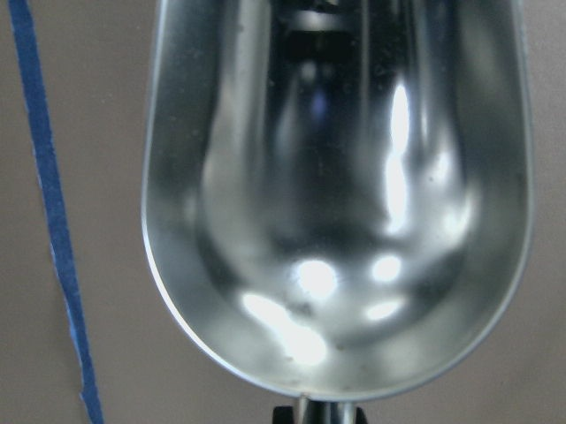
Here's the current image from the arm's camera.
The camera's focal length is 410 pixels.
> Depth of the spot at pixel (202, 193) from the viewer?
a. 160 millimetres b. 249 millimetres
a
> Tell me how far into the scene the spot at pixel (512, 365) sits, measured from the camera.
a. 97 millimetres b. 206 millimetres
b
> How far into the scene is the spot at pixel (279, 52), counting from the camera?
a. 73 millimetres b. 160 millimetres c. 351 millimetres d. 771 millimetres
b
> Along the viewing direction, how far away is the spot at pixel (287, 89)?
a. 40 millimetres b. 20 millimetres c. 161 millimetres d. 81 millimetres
c
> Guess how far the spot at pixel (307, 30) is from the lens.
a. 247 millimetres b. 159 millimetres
b
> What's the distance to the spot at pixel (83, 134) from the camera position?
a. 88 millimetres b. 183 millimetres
b
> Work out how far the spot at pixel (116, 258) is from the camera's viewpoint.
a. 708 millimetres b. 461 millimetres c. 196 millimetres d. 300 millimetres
c
